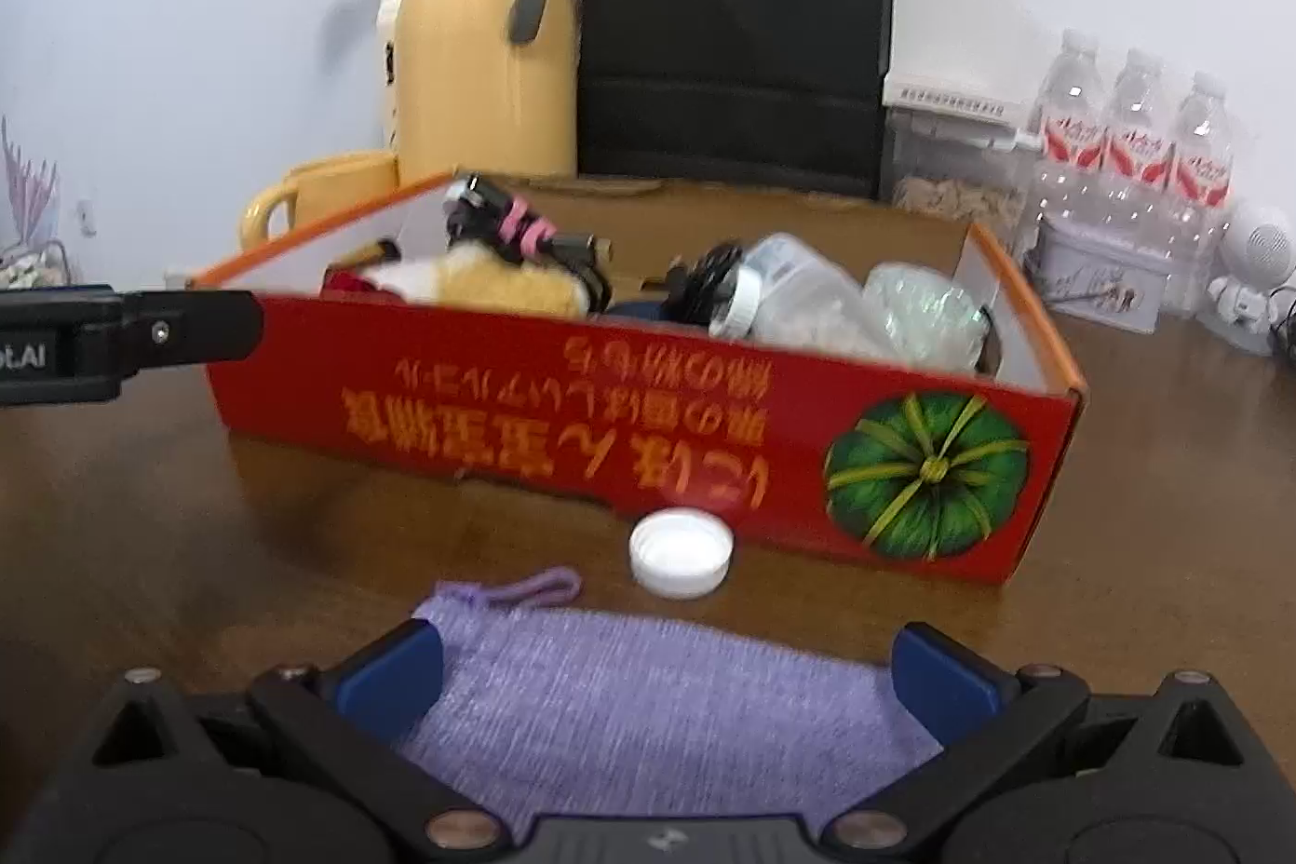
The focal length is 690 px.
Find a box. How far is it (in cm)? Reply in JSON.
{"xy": [1085, 272], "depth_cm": 43.3}
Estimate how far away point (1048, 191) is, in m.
0.483
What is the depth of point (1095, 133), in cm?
44.7
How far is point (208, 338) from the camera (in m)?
0.142
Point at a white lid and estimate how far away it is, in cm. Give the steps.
Location: (681, 549)
Edge pixels: (629, 542), (728, 564)
Span in pixels = sqrt((728 - 629)^2 + (564 - 542)^2) = 101 px
Physical span ≈ 3.0 cm
Depth = focal length * physical span / span in pixels = 690 * 3.0 / 101 = 20.5 cm
